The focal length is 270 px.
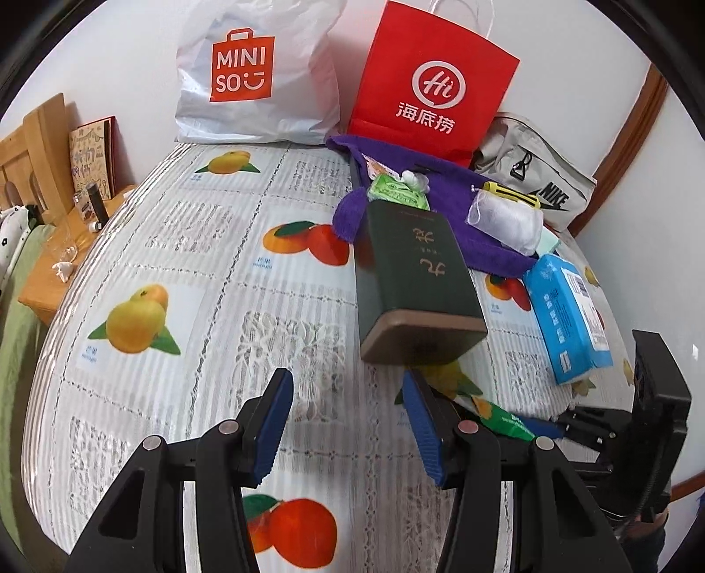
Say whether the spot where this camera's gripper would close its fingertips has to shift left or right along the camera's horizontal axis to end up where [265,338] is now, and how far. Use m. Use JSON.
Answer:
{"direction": "left", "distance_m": 0.059}

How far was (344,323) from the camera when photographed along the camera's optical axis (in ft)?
0.70

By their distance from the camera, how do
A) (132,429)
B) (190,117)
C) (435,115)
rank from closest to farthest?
(132,429)
(190,117)
(435,115)

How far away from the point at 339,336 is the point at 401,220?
10.3 cm

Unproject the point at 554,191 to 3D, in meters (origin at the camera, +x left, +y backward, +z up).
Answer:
(-0.424, -0.399, 0.236)

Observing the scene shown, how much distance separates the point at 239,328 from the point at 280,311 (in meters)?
0.03

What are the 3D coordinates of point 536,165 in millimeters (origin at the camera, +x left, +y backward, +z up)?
(-363, -375, 272)

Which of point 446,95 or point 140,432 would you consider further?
point 446,95

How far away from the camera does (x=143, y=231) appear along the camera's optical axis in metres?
0.21

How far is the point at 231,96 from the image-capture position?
24.3cm

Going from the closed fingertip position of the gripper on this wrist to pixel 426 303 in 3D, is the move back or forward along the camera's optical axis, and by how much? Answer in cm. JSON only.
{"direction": "forward", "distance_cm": 3.2}

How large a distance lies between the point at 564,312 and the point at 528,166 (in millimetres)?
327

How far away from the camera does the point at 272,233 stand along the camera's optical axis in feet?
0.81

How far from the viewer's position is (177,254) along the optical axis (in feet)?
0.68

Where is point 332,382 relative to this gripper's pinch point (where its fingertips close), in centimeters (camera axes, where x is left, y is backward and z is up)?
(1.1, -5.3, -1.8)

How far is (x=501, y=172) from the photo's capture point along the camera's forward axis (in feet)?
1.34

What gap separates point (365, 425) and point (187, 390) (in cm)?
12.3

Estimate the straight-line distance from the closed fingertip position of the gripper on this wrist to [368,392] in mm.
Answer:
64

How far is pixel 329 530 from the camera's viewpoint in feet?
0.42

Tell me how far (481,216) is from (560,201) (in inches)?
11.90

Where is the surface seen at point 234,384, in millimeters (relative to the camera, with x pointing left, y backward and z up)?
(76, -164, -52)

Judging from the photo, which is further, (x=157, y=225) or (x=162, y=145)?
(x=162, y=145)

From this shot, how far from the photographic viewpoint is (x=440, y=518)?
14.3cm

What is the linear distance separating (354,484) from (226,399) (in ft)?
0.33

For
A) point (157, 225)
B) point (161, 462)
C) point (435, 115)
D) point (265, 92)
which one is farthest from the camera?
point (435, 115)

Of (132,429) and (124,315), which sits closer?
(132,429)

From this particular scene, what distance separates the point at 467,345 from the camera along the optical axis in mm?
182
